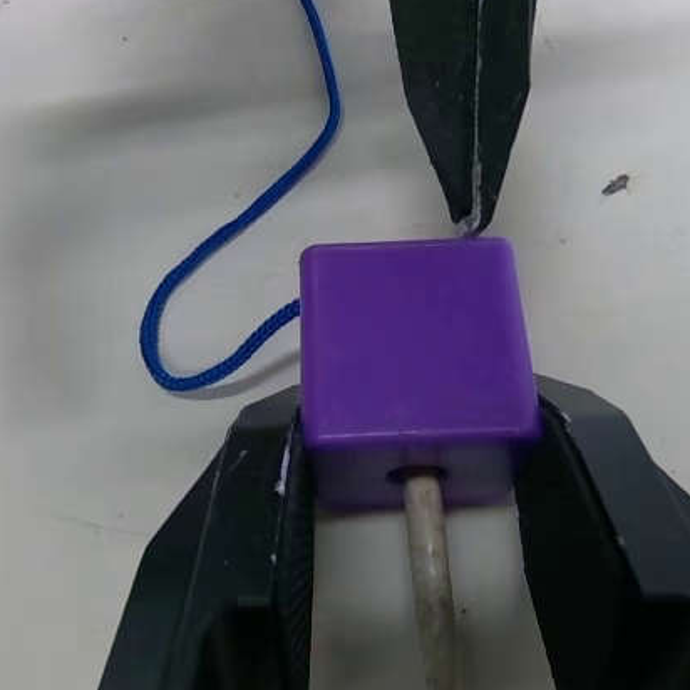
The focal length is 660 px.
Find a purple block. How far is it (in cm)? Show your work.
Pixel: (417, 377)
Endpoints: (302, 379), (531, 369)
Span in pixels = sqrt((531 - 302)^2 + (379 - 369)^2) = 229 px
Real span: about 2.8 cm
Distance = focal length * real span / span in pixels = 660 * 2.8 / 229 = 8.1 cm
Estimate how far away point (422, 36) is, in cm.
10.3
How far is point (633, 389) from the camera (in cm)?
10.2
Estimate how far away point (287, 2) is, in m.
0.154
